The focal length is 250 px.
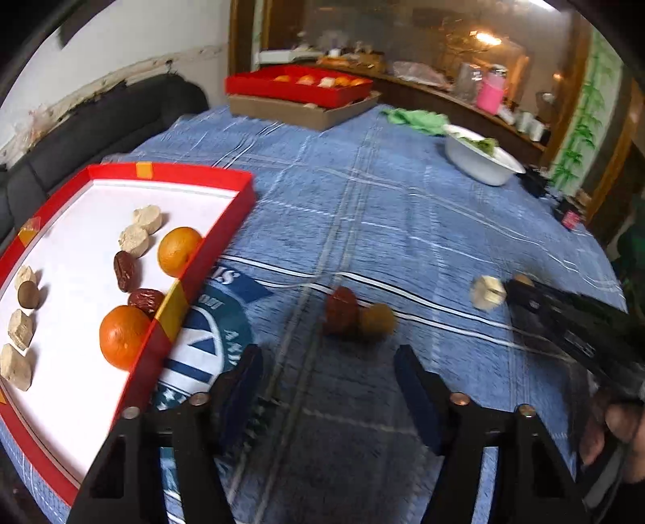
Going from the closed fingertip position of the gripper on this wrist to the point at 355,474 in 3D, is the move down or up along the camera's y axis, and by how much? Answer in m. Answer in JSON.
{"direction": "down", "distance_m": 0.055}

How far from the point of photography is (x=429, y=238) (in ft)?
0.655

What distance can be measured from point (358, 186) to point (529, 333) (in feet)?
0.699

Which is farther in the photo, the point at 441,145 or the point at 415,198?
the point at 441,145

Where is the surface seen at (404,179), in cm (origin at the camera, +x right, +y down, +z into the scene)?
(9.4, -12.5, 26.0)

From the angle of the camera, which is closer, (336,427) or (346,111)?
(336,427)

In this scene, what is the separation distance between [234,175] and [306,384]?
0.172 m

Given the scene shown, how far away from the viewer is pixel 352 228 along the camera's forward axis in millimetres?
195

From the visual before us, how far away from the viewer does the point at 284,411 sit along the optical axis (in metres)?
0.111

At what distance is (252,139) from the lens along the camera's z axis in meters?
0.289

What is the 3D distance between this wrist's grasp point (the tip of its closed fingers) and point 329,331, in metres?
0.011

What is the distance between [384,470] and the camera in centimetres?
9.5

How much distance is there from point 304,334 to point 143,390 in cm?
9.5

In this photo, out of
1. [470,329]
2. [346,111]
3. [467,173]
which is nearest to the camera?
[470,329]

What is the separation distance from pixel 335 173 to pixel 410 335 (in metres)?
0.187

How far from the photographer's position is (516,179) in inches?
14.75

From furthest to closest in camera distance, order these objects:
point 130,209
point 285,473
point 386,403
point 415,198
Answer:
point 415,198, point 130,209, point 386,403, point 285,473

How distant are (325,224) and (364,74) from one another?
0.782 meters

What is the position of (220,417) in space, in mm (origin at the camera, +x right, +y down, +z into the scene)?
(-33, 41, 66)

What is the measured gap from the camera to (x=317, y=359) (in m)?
0.129

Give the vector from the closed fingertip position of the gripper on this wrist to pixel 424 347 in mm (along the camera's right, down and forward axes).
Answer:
(61, 2, 8)

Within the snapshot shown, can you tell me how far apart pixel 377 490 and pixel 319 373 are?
0.230 feet

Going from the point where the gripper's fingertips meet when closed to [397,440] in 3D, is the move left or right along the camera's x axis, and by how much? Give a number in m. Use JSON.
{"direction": "right", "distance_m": 0.038}

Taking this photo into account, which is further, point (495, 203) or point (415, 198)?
point (495, 203)

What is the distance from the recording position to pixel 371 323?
0.128m

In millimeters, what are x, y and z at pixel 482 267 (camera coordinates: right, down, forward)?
(140, -17, 187)

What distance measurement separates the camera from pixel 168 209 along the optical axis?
7.15 inches
